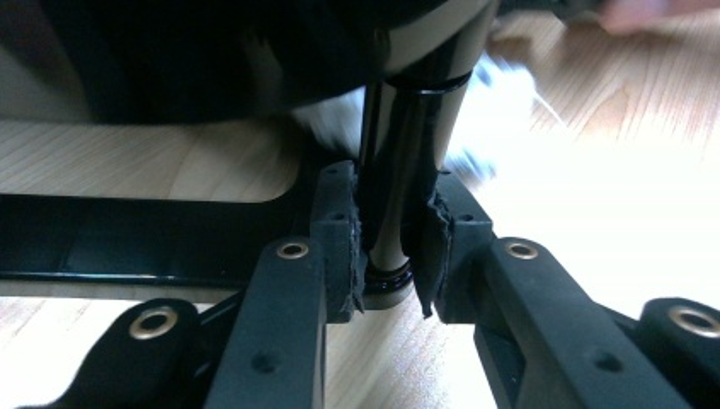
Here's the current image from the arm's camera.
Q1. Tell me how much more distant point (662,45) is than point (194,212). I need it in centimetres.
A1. 8.7

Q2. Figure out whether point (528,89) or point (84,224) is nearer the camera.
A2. point (84,224)

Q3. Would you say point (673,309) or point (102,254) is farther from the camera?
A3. point (102,254)

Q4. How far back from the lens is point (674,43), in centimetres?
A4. 19.9

